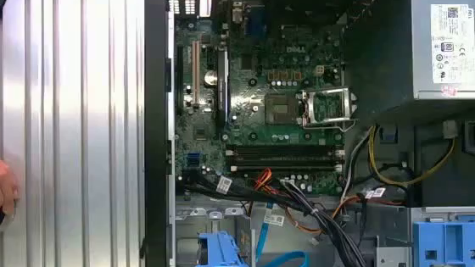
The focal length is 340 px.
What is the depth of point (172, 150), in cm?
30.9
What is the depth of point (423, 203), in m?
0.45
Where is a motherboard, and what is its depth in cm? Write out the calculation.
Position in the image: (246, 80)
Edges: (253, 179), (264, 24)
Apparent size = sqrt((264 - 253)^2 + (179 - 24)^2) = 155 px
Actual size: about 21.1 cm
Distance from the camera = focal length * actual size / apparent size = 340 * 21.1 / 155 = 46.3 cm
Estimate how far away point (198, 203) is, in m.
0.47
